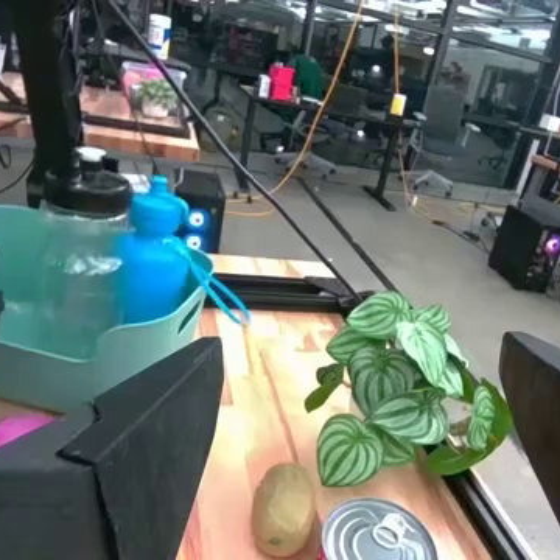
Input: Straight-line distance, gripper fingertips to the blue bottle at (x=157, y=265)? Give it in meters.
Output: Close to 0.40 m.
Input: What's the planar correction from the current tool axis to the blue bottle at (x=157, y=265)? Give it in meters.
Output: Move 0.17 m left and 0.10 m down.
